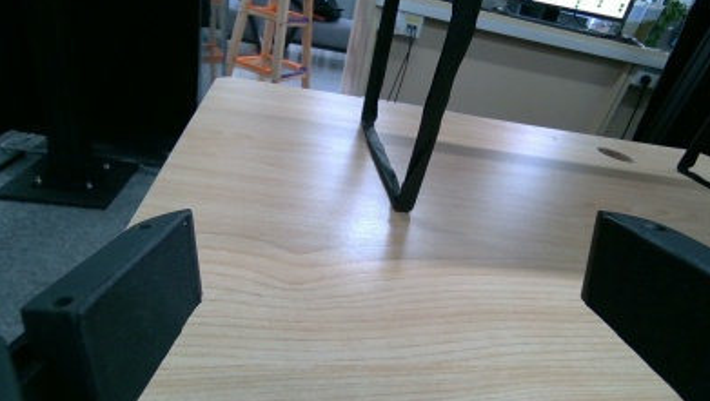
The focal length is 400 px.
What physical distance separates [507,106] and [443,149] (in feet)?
4.92

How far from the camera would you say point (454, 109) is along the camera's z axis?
5.644 ft

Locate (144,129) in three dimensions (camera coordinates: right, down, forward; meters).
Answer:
(-0.696, -0.234, 1.295)

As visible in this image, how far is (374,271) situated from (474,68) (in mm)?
1613

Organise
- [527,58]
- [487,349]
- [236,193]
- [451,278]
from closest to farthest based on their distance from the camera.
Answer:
[487,349]
[451,278]
[236,193]
[527,58]

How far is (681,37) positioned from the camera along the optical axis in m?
1.37

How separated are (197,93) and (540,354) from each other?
4.236 feet

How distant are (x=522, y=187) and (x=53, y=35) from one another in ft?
3.96

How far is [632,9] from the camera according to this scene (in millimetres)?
1912

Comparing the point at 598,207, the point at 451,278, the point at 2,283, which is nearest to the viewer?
the point at 451,278

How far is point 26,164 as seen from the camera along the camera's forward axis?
1.27 meters

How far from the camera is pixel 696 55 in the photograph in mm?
1343

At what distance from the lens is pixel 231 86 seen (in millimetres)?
452

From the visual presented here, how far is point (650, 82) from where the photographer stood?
173.4cm

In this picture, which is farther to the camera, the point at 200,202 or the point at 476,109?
the point at 476,109

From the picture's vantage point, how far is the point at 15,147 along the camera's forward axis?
1.29 metres

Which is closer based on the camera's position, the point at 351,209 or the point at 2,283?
the point at 351,209

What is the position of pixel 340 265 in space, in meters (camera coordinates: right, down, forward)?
(-0.008, 0.035, 0.214)

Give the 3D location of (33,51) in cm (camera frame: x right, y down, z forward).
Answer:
(-84.1, -39.0, 101.9)

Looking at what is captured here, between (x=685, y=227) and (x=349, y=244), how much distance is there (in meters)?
0.34

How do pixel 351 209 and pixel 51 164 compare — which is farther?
pixel 51 164

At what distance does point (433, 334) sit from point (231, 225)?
12.4 centimetres

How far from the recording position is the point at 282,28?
1.75 m
